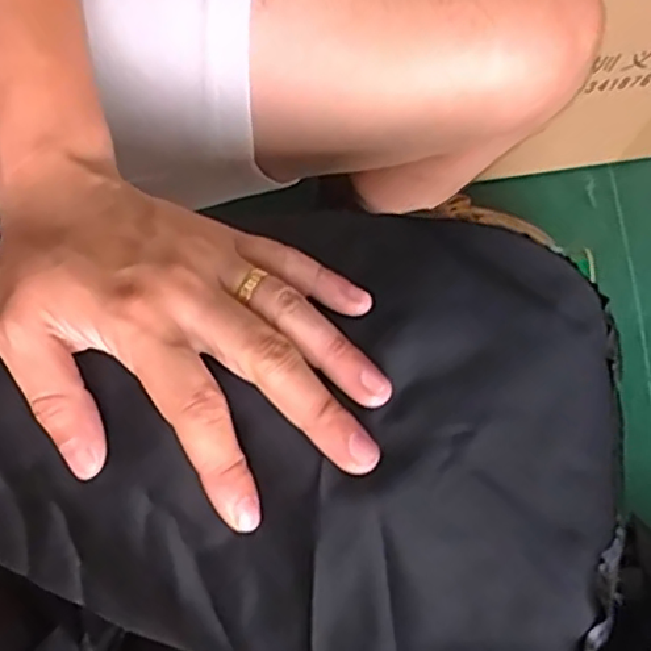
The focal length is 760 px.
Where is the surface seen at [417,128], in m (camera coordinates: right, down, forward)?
(0.047, -0.104, 0.398)

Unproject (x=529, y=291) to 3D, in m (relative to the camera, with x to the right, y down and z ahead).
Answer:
(0.083, -0.014, 0.318)

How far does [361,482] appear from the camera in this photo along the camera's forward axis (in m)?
0.284

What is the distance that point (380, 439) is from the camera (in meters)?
0.293

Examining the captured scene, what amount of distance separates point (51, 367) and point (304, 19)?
0.704 feet

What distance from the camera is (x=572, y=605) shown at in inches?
10.70

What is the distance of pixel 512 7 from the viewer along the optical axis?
36.7 cm

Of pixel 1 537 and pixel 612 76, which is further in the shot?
pixel 612 76

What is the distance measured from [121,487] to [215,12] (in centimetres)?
24.5

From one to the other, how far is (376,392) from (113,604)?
0.475 ft

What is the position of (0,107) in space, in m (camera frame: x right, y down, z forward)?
(-0.142, -0.095, 0.317)

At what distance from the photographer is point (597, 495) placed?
0.287m

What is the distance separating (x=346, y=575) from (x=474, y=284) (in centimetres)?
13.0

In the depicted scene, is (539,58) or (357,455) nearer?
(357,455)

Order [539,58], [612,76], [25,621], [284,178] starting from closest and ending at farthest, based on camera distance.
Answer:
[539,58] < [284,178] < [25,621] < [612,76]

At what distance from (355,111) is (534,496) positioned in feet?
0.706

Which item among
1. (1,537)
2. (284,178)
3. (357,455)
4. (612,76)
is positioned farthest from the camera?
(612,76)

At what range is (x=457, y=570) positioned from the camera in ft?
0.900

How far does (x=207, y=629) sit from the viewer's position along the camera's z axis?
29.9 centimetres

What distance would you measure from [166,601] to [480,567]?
12.6 centimetres

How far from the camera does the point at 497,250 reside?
331 mm

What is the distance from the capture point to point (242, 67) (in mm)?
391

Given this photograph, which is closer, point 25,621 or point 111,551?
point 111,551
